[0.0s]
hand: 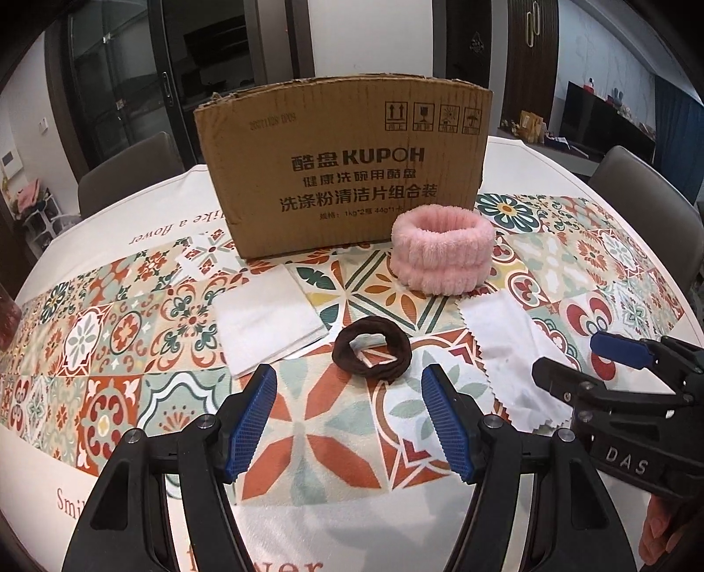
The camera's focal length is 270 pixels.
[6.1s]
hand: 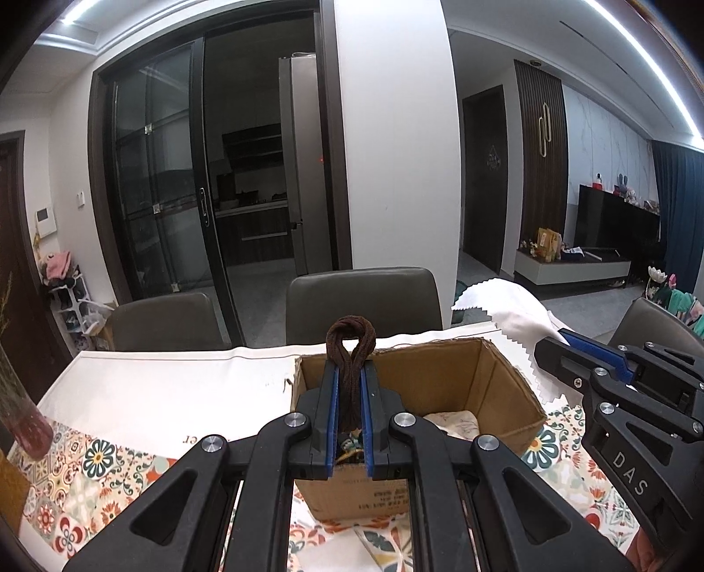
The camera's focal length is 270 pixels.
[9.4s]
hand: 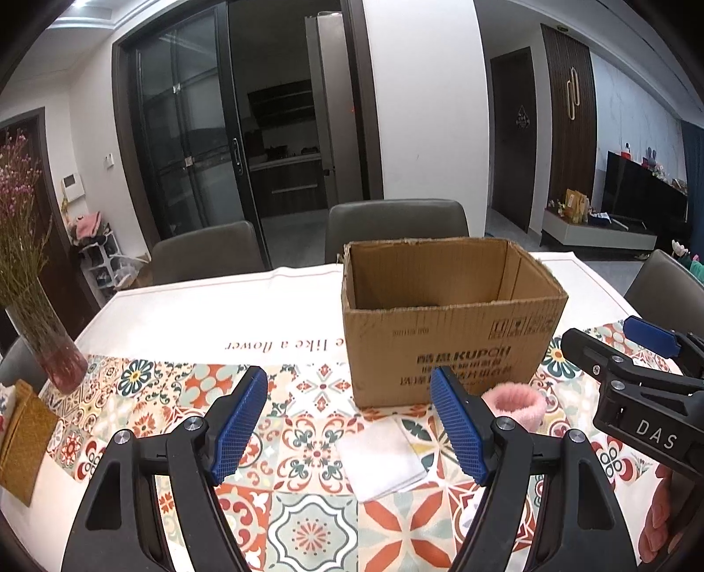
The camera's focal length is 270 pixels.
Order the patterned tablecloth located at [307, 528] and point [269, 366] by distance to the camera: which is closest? the patterned tablecloth located at [307, 528]
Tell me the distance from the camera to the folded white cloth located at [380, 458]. 9.7 inches
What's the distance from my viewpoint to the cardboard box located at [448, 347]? 9.4 inches
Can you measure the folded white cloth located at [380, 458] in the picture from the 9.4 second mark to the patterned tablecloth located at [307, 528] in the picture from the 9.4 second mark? 4.3 inches
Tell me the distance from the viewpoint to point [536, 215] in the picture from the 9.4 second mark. 84.5 inches
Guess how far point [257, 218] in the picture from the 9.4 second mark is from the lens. 57.6 inches
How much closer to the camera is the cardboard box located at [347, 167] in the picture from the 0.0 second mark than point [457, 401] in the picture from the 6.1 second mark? 6.2 inches
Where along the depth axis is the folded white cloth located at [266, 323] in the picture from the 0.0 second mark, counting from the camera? 7.6 inches
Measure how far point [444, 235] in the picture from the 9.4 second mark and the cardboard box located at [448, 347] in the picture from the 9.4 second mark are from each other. 18.6 inches
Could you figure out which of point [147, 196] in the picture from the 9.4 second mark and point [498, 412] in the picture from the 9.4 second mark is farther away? point [147, 196] in the picture from the 9.4 second mark
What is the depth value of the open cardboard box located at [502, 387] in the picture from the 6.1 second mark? 10.2 inches
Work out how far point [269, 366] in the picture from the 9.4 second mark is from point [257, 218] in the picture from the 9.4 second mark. 50.8 inches
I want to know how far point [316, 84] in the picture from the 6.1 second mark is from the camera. 41.9 inches
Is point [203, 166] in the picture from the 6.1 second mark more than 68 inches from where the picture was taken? nope
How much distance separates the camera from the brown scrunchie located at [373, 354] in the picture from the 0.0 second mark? 7.0 inches
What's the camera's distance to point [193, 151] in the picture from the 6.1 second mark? 42.4 inches
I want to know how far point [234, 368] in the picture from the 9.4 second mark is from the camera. 14.9 inches
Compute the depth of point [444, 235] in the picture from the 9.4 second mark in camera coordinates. 25.1 inches
